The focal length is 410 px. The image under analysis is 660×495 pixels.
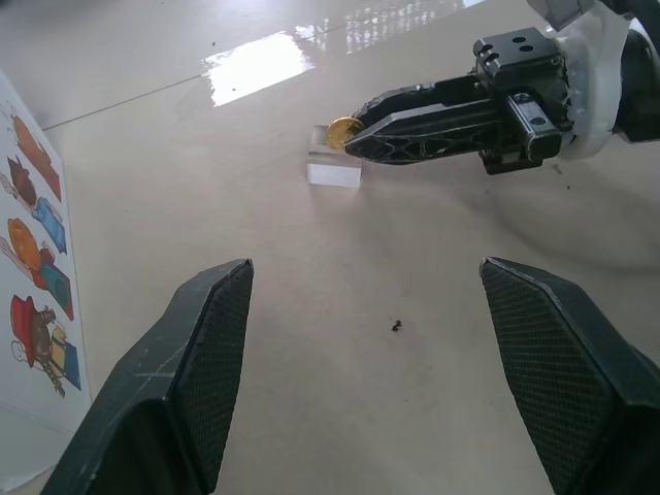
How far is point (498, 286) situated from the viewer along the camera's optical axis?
9.6 centimetres

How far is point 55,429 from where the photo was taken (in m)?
0.128

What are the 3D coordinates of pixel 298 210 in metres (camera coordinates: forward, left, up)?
(0.212, 0.017, 0.021)

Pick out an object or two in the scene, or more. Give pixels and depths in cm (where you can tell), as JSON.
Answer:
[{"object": "small clear holder", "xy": [334, 173]}, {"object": "gold coin", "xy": [340, 132], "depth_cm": 21.2}]

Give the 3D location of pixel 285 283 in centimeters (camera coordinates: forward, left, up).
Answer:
(18.4, 2.1, -1.4)

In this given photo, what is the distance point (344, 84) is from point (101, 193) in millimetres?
171

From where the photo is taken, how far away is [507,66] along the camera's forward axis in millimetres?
170

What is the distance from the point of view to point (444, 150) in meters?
0.192

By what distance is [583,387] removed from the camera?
0.063 meters

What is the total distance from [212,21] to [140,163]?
180mm

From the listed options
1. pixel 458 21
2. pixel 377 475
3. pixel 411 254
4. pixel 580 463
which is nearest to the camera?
pixel 580 463

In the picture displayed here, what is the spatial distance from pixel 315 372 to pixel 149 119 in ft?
0.656

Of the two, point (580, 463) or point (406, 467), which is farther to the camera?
point (406, 467)

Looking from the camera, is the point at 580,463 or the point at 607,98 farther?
the point at 607,98

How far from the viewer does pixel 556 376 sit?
70mm

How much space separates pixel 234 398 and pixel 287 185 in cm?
15.5

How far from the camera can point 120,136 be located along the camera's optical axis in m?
0.249

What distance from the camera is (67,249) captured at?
7.62 inches
